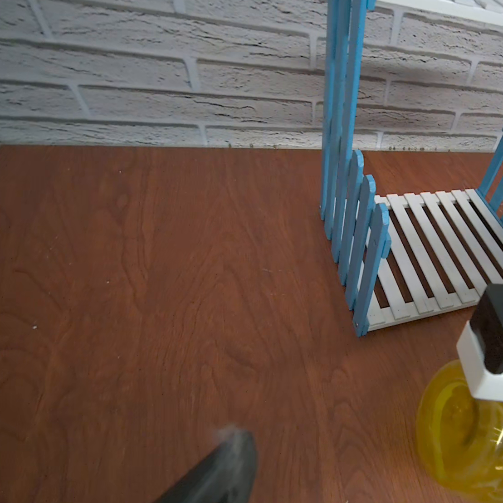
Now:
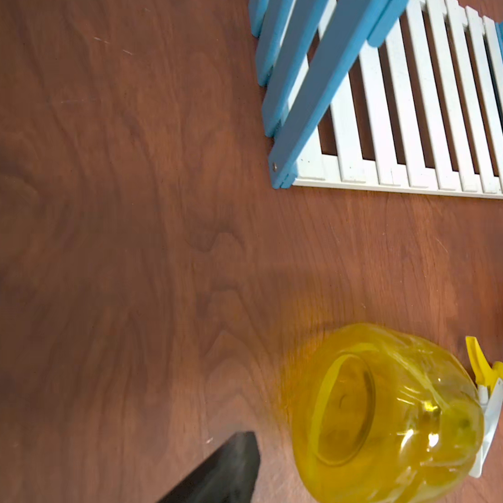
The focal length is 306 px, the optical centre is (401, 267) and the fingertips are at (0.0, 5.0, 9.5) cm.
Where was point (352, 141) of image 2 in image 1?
[397, 295]
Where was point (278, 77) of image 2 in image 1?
[350, 277]
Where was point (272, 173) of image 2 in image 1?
[356, 328]
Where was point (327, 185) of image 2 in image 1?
[388, 325]
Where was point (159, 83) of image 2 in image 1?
[297, 303]
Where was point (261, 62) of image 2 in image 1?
[341, 273]
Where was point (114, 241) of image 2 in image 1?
[286, 387]
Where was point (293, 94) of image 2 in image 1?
[359, 282]
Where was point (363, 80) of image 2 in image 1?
[396, 259]
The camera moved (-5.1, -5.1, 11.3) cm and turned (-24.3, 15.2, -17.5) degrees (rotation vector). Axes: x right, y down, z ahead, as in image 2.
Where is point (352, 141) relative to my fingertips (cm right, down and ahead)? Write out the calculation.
In image 1: (397, 295)
Lens distortion: small
Without the rotation = (397, 295) rotated by (24.3, -15.2, 17.5) degrees = (323, 144)
Shift in x = 323 - 352 = -29 px
Pixels from centre = 323 - 401 = -78 px
Depth = (focal length × move right - pixels from centre × move ahead) / shift = (306 × (-5.1) - (-78) × 11.3) / (-29) = (-1560.6 - (-881.4)) / (-29) = -679.2 / (-29) = 23.4 cm
Right of the camera ≈ -3.7 cm
Down from the camera ≈ -9.1 cm
Offset = (right, down, depth) - fingertips = (-3.7, -9.1, 23.4) - (0.0, 5.0, 9.5) = (-3.7, -14.1, 13.9) cm
Would the fingertips close on that exact spot? no
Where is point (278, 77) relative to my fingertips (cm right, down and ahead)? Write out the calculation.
In image 1: (350, 277)
Lens distortion: small, but non-square pixels can throw off triangulation
Depth by eye ≈ 18.0 cm
Right of the camera ≈ -7.2 cm
Down from the camera ≈ -10.5 cm
Offset = (right, down, depth) - fingertips = (-7.2, -10.5, 18.0) - (0.0, 5.0, 9.5) = (-7.2, -15.5, 8.5) cm
Would the fingertips close on that exact spot? no
